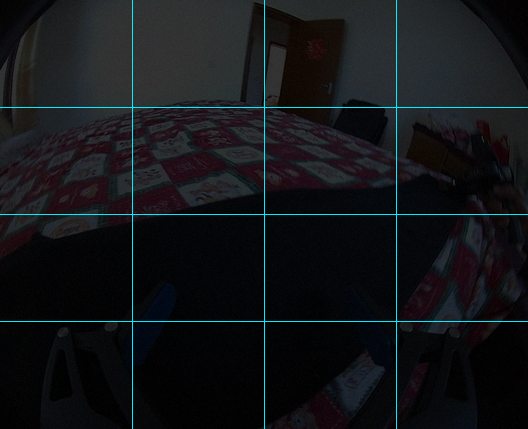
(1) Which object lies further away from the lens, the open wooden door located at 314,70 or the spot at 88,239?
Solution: The open wooden door located at 314,70.
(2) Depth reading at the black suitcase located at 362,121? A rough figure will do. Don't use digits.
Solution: One hundred eighty-three centimetres.
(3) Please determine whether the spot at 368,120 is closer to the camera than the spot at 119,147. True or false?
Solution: False.
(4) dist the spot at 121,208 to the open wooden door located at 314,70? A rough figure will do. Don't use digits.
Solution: Two hundred ninety centimetres.
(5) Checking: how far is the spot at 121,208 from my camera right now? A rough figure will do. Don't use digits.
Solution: Eighteen centimetres.
